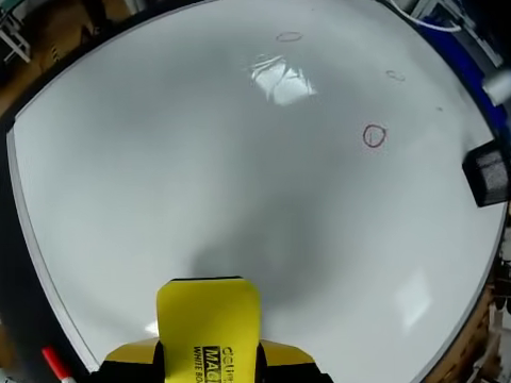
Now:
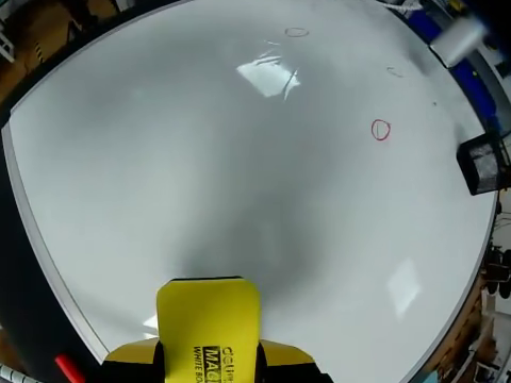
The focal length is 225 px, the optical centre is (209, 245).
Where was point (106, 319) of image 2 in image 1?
[86, 317]
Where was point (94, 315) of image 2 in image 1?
[76, 313]
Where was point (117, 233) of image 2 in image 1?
[98, 238]
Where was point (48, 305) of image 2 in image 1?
[38, 301]
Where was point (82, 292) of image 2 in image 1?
[67, 290]
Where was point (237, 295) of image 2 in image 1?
moved
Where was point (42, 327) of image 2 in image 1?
[32, 320]
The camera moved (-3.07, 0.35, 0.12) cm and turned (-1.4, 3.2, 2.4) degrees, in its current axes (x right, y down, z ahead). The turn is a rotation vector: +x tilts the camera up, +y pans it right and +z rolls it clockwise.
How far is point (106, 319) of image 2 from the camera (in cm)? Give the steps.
Match in image 1: (86, 317)
Lens distortion: too large to triangulate
Depth: about 16.3 cm
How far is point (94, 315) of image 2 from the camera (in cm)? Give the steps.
Match in image 1: (76, 313)
Lens distortion: too large to triangulate
Depth: about 16.4 cm
